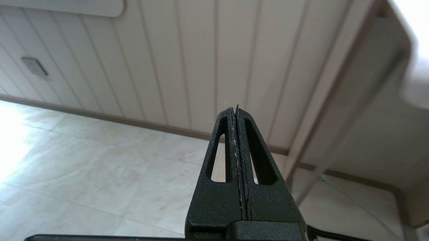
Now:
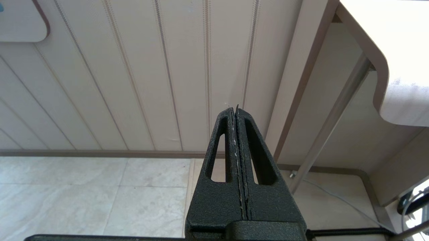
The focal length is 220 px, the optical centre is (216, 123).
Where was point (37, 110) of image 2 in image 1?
[101, 77]
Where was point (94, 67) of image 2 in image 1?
[153, 44]
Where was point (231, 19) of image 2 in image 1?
[281, 12]
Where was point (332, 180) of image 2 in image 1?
[360, 191]
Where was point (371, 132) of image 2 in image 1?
[413, 146]
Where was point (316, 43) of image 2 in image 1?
[359, 36]
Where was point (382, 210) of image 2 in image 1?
[413, 231]
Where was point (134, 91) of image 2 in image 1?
[183, 70]
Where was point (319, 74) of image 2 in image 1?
[362, 75]
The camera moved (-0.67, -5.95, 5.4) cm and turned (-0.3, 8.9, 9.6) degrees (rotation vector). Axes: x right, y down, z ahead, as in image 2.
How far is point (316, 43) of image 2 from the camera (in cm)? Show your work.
Match in image 1: (359, 36)
Lens distortion: small
With the camera's turn undone = (359, 36) rotated by (0.3, -8.9, -9.6) degrees = (300, 23)
Disparity in y = 23 - 43 = -20 px
Pixels from centre = 23 - 123 = -100 px
Depth = (focal length · move down - pixels from centre · move ahead) / disparity = (220 · (-5.95) - (-100) · 5.4) / (-20) = (-1309 - (-540)) / (-20) = -769 / (-20) = 38.5 cm
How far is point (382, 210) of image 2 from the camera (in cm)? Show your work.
Match in image 1: (413, 231)
Lens distortion: small
With the camera's turn undone = (413, 231) rotated by (0.3, -8.9, -9.6) degrees = (371, 189)
Disparity in y = 189 - 210 = -21 px
Pixels from centre = 189 - 123 = 66 px
Depth = (focal length · move down - pixels from centre · move ahead) / disparity = (220 · (-5.95) - 66 · 5.4) / (-21) = (-1309 - 356.4) / (-21) = -1665.4 / (-21) = 79.3 cm
